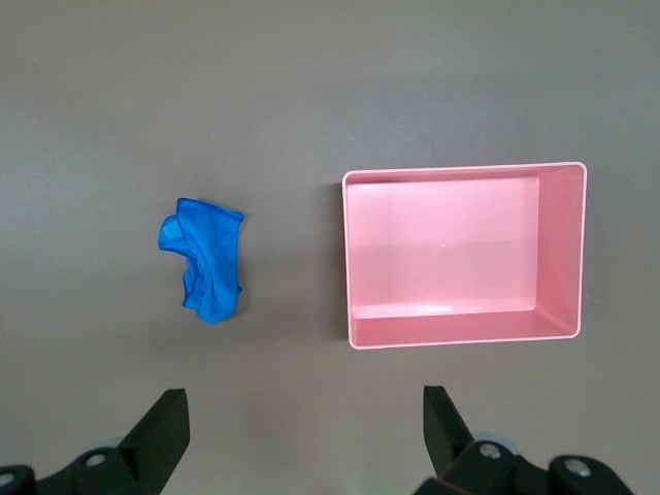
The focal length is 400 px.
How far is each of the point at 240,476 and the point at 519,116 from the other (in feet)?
2.424

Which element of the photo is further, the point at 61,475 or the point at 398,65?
the point at 398,65

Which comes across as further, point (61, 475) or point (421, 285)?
point (421, 285)

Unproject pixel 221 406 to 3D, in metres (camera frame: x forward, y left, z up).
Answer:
(0.658, 0.184, -0.261)

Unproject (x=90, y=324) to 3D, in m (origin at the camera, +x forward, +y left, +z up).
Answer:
(0.637, 0.390, -0.121)

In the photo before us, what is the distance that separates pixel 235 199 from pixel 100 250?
0.749ft

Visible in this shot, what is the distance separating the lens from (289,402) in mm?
658

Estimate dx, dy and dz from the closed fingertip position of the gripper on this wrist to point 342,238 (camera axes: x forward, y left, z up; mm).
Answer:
(456, -27, 76)

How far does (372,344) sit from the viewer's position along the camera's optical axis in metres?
0.553

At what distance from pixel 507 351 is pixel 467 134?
1.157 ft

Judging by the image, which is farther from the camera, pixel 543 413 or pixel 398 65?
pixel 543 413

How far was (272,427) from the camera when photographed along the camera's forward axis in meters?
0.664

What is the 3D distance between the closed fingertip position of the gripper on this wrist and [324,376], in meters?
0.510

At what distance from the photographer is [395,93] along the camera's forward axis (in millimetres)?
591

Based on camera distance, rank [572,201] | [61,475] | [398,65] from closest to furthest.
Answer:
[61,475] < [572,201] < [398,65]

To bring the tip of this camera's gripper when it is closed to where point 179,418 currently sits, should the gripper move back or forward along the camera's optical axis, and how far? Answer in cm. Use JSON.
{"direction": "back", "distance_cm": 2.2}

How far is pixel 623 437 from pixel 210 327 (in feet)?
2.355

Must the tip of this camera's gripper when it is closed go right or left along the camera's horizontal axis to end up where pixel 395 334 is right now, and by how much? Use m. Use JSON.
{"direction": "right", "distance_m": 0.102}

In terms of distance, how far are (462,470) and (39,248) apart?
717mm

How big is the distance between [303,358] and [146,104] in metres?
0.458

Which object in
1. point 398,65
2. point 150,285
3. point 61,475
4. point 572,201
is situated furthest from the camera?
point 150,285

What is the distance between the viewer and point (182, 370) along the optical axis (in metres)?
0.649

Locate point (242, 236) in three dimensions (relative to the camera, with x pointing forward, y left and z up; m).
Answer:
(0.621, 0.139, 0.019)

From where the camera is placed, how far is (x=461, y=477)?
93 millimetres

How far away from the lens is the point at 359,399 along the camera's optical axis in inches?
25.89

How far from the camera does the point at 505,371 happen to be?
2.144 ft

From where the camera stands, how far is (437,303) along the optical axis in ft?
2.073
